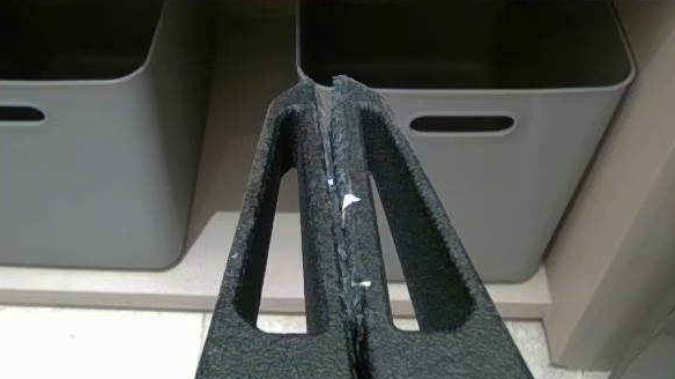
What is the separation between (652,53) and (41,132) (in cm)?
48.3

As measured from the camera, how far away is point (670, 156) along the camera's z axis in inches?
21.52

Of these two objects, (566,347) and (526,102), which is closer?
(526,102)

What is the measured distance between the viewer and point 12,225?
0.73 metres

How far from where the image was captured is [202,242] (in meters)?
0.83

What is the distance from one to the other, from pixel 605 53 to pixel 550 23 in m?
0.14

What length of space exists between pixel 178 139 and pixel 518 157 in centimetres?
31.8

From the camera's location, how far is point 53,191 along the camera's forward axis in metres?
0.68

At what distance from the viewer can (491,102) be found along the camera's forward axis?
578 millimetres

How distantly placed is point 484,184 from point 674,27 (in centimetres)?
20.1

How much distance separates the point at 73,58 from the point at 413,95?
0.49m

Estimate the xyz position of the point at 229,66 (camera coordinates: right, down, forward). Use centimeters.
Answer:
(-14.9, -16.7, 99.5)

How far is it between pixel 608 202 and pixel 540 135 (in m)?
0.09

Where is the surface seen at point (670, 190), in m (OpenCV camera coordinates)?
(0.241, -0.001, 0.572)

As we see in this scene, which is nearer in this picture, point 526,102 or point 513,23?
point 526,102

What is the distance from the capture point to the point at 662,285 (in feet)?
2.19

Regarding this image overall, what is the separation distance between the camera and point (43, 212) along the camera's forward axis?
0.70m

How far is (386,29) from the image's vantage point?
0.87 m

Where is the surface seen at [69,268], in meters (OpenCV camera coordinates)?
(-0.294, 0.086, 0.800)

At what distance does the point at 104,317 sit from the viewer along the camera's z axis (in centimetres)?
81.2
